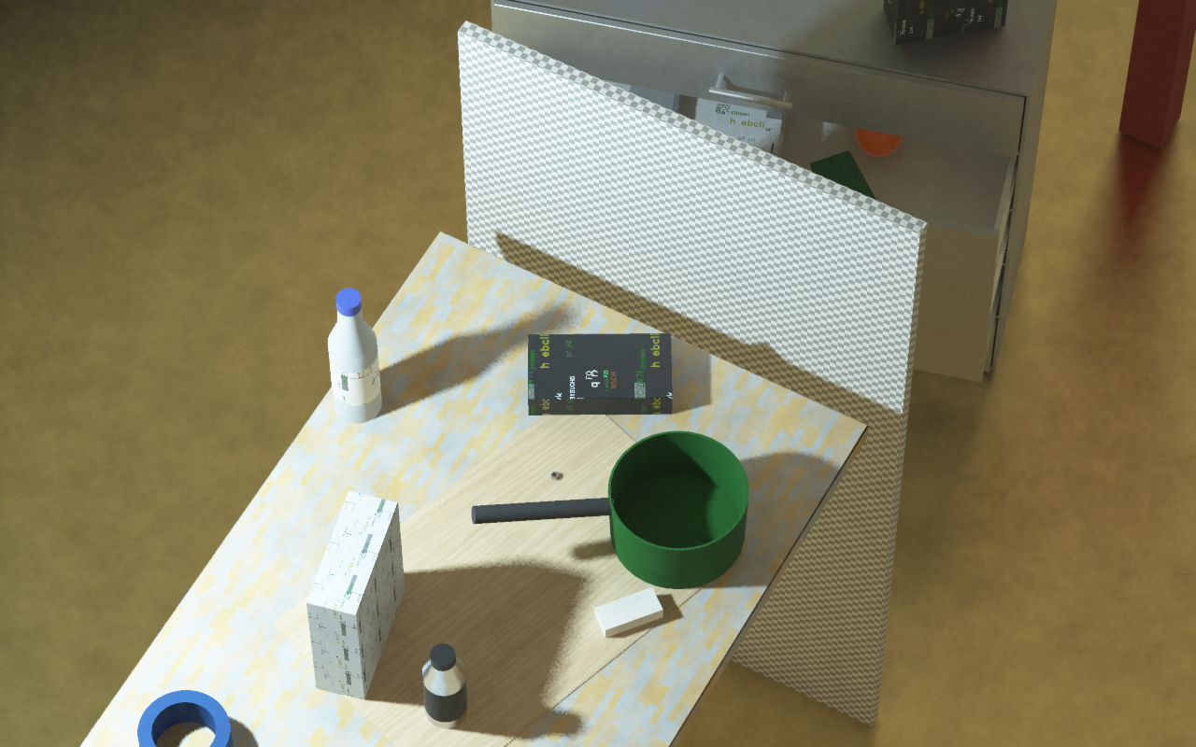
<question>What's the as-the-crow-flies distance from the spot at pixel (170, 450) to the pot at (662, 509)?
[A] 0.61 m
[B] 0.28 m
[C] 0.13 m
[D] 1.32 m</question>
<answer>D</answer>
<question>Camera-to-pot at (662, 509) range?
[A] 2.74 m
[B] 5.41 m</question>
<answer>B</answer>
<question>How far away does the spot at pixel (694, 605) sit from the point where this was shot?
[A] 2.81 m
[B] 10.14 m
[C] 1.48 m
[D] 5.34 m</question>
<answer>D</answer>
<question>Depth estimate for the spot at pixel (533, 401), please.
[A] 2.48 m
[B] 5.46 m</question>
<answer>B</answer>
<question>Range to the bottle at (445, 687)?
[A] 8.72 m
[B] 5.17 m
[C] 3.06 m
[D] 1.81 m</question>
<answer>B</answer>
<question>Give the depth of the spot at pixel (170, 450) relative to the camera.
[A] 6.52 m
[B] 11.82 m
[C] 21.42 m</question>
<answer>A</answer>
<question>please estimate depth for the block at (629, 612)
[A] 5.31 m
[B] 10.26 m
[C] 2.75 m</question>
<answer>A</answer>
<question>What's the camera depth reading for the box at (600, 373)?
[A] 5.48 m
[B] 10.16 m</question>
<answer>A</answer>
